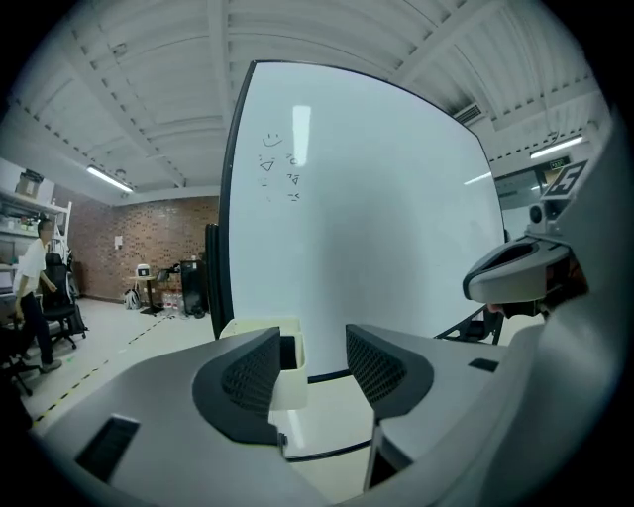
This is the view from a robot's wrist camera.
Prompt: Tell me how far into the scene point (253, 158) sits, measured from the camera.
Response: roughly 24.5 cm

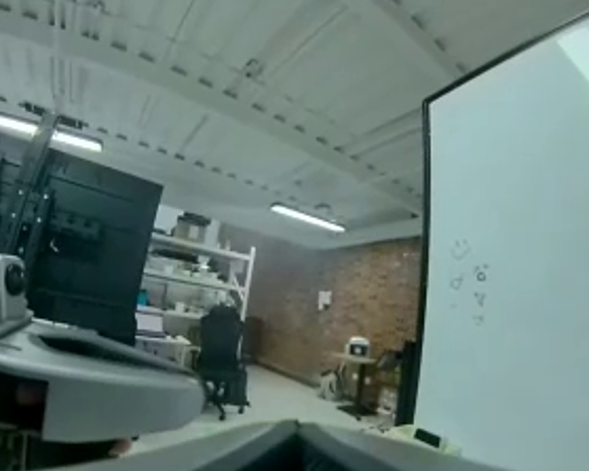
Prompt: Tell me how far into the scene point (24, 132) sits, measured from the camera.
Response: roughly 236.8 cm

